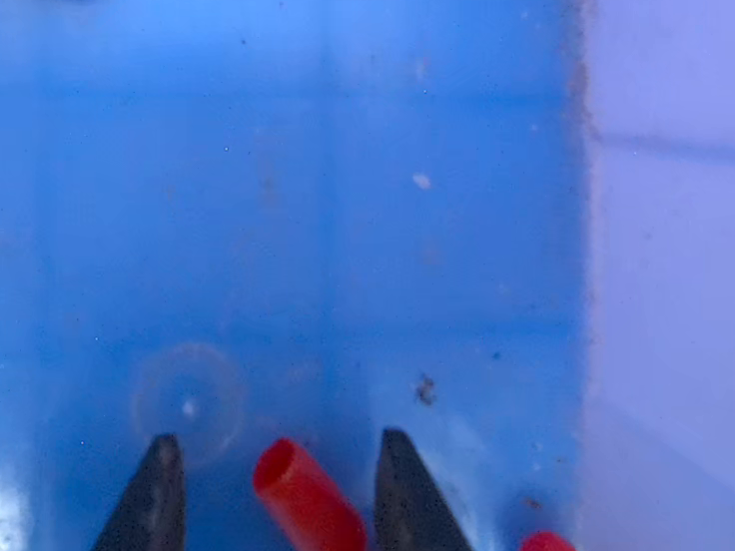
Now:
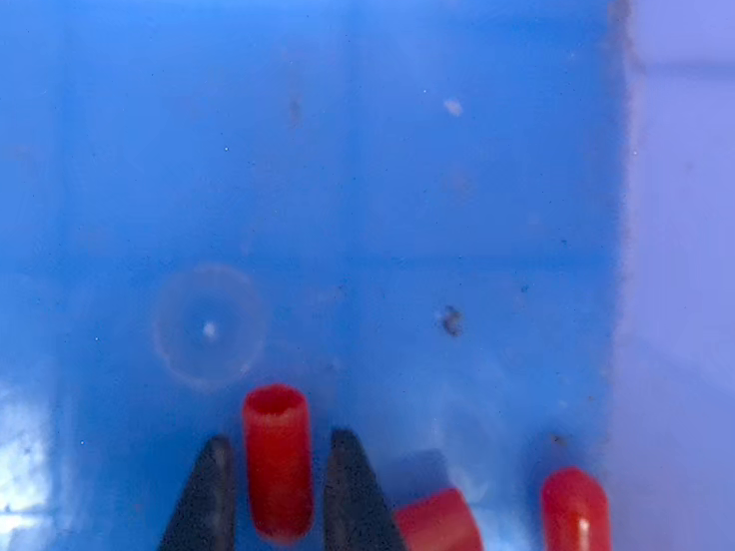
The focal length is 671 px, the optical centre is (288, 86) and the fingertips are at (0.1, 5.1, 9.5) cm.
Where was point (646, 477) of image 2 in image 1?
[618, 537]
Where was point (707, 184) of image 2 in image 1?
[664, 255]
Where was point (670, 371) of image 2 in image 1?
[635, 432]
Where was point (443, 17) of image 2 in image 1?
[411, 96]
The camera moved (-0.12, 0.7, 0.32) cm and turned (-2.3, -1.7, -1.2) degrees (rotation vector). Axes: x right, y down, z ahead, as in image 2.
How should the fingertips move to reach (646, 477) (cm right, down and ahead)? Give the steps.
Match in image 1: (618, 537)
Lens distortion: small, but non-square pixels can throw off triangulation
Depth by eye ~ 9.6 cm
Right of the camera ~ 5.1 cm
Down from the camera ~ 5.2 cm
Offset = (right, down, depth) - fingertips = (5.1, 5.2, 9.6) - (0.1, 5.1, 9.5) = (5.0, 0.1, 0.1) cm
Would closing now pinch that exact spot? no
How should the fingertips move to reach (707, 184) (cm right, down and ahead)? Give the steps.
Match in image 1: (664, 255)
Lens distortion: small, but non-square pixels can throw off triangulation
Depth by eye ~ 8.5 cm
Right of the camera = (x - centre x) * depth / focal length = (707 - 288) * 8.5 / 671 = 5.3 cm
Down from the camera = (y - centre y) * depth / focal length = (184 - 86) * 8.5 / 671 = 1.2 cm
Offset = (right, down, depth) - fingertips = (5.3, 1.2, 8.5) - (0.1, 5.1, 9.5) = (5.2, -3.9, -1.0) cm
Would closing now pinch that exact spot? no
